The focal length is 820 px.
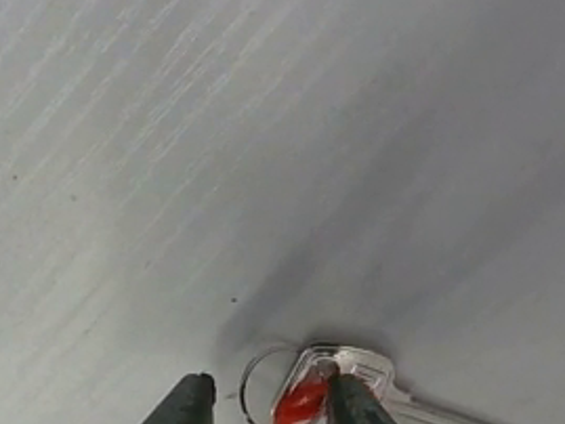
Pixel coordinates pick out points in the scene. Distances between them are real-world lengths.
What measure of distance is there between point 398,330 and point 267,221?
0.034 metres

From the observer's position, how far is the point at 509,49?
0.449ft

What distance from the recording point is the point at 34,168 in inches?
5.49

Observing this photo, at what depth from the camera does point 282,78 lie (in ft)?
0.448

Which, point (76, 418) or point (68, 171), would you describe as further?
point (76, 418)

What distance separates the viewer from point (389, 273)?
0.498 feet

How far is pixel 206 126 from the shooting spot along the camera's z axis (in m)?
0.139

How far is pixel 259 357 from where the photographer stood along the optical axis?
157 mm

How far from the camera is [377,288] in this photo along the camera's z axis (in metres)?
0.153

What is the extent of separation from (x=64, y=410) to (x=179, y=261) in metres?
0.041

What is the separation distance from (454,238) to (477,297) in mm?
14

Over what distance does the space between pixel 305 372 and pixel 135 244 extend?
4.2cm

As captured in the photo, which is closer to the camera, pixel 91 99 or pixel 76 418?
pixel 91 99

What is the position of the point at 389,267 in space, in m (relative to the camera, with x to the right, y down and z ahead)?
(0.020, 0.010, 0.152)

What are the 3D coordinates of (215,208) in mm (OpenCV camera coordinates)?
(-12, 0, 144)

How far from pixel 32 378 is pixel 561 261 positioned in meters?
0.103

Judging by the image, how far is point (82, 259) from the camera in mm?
147

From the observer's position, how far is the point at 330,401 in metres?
0.141

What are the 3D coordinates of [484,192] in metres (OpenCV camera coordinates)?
(0.036, -0.003, 0.147)

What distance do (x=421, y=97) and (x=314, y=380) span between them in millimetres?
58
